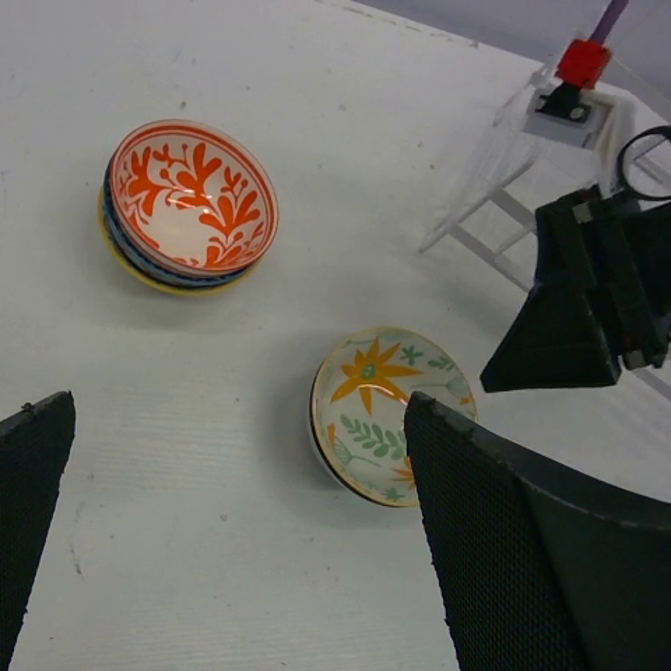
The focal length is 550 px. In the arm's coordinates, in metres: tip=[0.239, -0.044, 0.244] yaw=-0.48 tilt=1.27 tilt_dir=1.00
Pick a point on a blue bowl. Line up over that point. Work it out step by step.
Blue bowl: pixel (137, 259)
Spot straight below the gripper: (137, 515)
Error right in the image: about -0.020 m
Error up in the image: about 0.151 m
Image right, in the arm's axes = (cos(yaw), sin(yaw)) = (cos(-0.48), sin(-0.48)) = (0.887, -0.462)
Image up, in the arm's axes = (-sin(yaw), cos(yaw)) = (0.462, 0.887)
Move = error right * image right + error up * image up = -0.020 * (0.887, -0.462) + 0.151 * (0.462, 0.887) = (0.052, 0.143) m
Target = tip + move = (0.239, -0.044) + (0.052, 0.143) = (0.291, 0.099) m
Length of the move = sqrt(0.052^2 + 0.143^2) = 0.152 m
Lined up before moving (within 0.02 m)? 0.152 >= 0.02, so no
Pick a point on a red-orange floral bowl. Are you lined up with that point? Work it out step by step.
Red-orange floral bowl: pixel (193, 199)
Spot straight below the gripper: (137, 515)
Error right in the image: about 0.016 m
Error up in the image: about 0.221 m
Image right, in the arm's axes = (cos(yaw), sin(yaw)) = (cos(-0.48), sin(-0.48)) = (0.887, -0.462)
Image up, in the arm's axes = (-sin(yaw), cos(yaw)) = (0.462, 0.887)
Move = error right * image right + error up * image up = 0.016 * (0.887, -0.462) + 0.221 * (0.462, 0.887) = (0.116, 0.189) m
Target = tip + move = (0.239, -0.044) + (0.116, 0.189) = (0.355, 0.145) m
Length of the move = sqrt(0.116^2 + 0.189^2) = 0.222 m
Lined up (within 0.02 m)? 0.222 >= 0.02, so no
